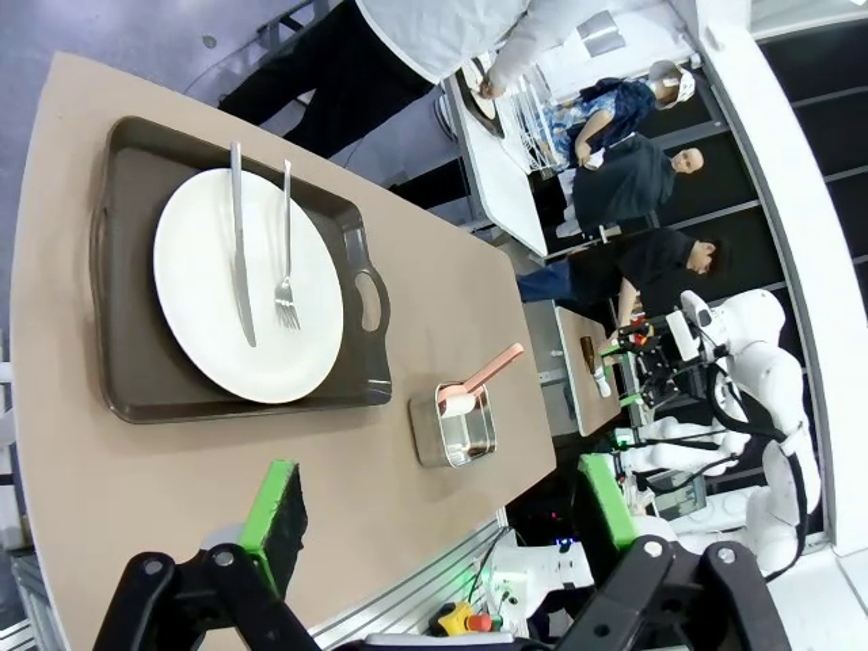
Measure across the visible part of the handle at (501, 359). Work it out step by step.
Physical size ≈ 10.9 cm
Opposite edges: (465, 389), (521, 344)
Apparent size = √((521 - 465)² + (389 - 344)²) = 72 px
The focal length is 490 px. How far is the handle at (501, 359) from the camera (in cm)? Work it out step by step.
Depth = focal length × physical size / apparent size = 490 × 10.9 / 72 = 74.2 cm
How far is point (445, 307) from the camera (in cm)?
90.6
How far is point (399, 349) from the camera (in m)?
0.734
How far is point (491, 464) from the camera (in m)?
0.906
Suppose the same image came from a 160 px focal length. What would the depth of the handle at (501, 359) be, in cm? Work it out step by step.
Depth = focal length × physical size / apparent size = 160 × 10.9 / 72 = 24.2 cm
